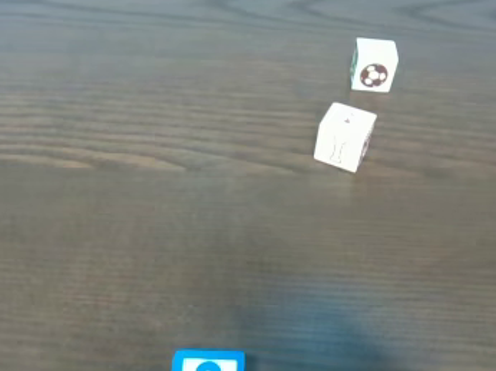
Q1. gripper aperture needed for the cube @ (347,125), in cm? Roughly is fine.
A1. around 3 centimetres

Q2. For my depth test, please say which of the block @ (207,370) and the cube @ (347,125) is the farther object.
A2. the cube

